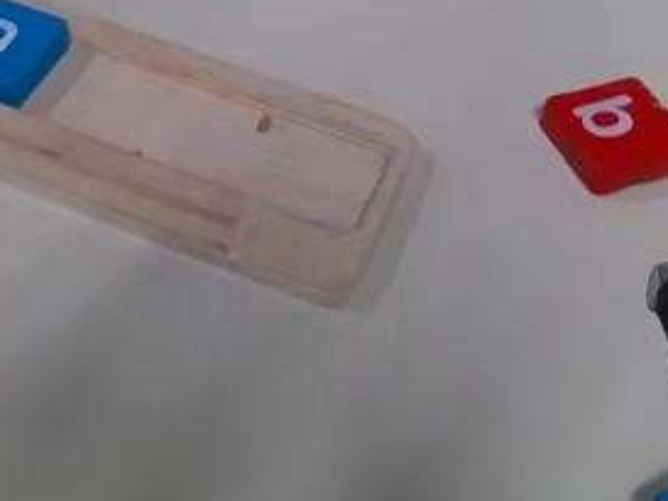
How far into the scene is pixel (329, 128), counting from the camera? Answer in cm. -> 28.1
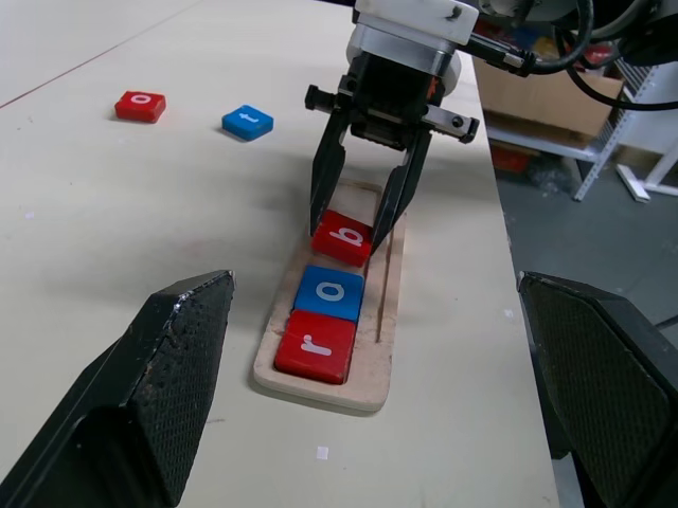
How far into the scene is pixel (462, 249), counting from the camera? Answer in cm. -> 26.8
